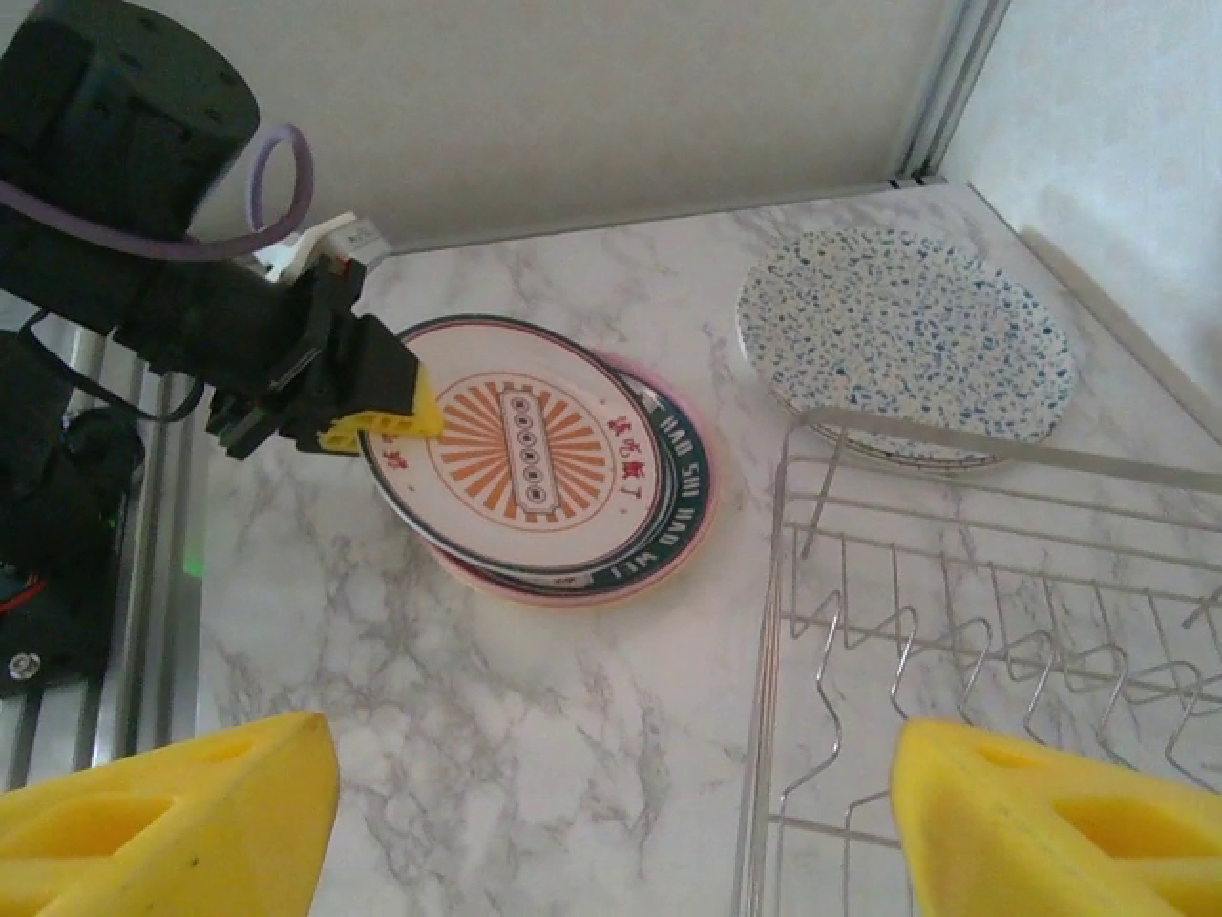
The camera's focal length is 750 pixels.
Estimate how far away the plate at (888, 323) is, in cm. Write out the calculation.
Real size ≈ 25.3 cm
Edge pixels: (739, 306), (1070, 351)
Size in the image = √((1070 − 739)² + (351 − 306)²) = 334 px
Distance from the camera = focal length × real size ÷ size in the image = 750 × 25.3 ÷ 334 = 56.8 cm
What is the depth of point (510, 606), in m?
0.44
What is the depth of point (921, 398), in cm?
54.0
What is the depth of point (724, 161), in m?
0.75
